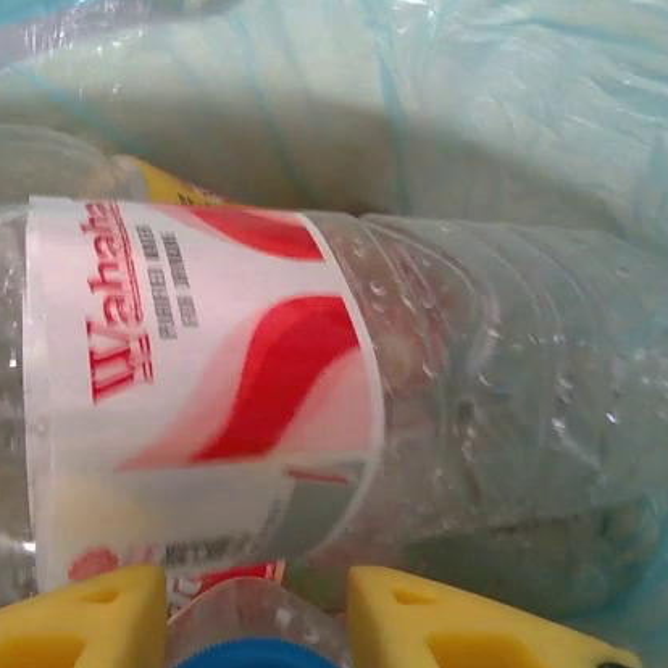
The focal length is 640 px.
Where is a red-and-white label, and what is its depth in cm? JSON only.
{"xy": [207, 402], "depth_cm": 8.5}
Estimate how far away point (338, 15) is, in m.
0.163
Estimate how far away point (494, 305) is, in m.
0.122
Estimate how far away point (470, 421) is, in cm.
11.4
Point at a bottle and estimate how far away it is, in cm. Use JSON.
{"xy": [554, 371], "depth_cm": 12.7}
